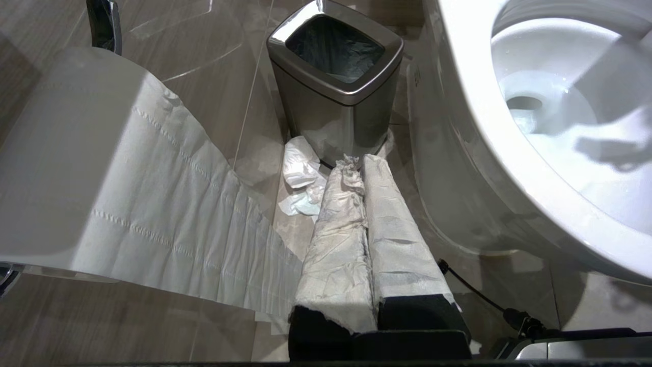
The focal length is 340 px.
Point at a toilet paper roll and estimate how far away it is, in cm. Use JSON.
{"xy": [130, 208], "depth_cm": 14.8}
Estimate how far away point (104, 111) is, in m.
0.143
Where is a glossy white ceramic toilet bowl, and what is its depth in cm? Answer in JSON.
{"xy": [531, 83], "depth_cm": 58.2}
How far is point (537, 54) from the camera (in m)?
0.553
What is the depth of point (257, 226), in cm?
32.8
